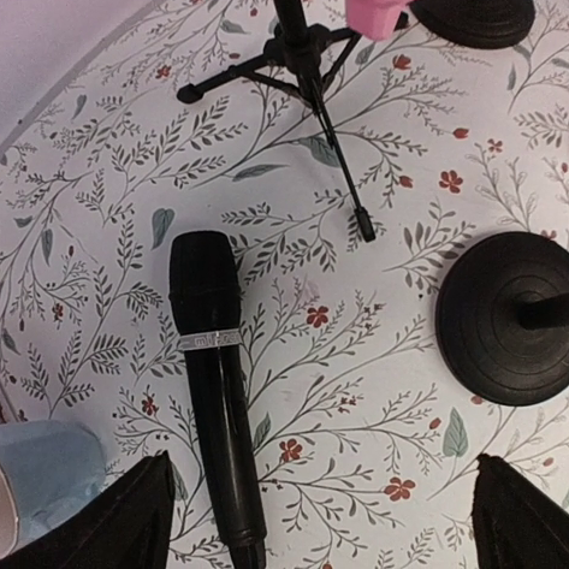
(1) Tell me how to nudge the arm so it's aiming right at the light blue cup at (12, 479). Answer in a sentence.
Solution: To line the gripper up with the light blue cup at (12, 479), it should move 6.6 inches left and 3.3 inches down.
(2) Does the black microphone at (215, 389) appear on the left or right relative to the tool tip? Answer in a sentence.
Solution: The lateral correction needed for the black microphone at (215, 389) is to the left.
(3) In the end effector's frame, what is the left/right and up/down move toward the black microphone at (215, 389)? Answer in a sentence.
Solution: The in-plane displacement from the gripper axis to the black microphone at (215, 389) amounts to 2.4 inches left and 2.9 inches down.
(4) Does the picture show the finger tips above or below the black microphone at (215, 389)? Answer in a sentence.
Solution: In the picture, the finger tips are below the black microphone at (215, 389).
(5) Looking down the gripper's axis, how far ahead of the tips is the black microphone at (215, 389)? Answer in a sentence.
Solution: The fingertips would come level with the black microphone at (215, 389) after a forward move of 4.6 inches.
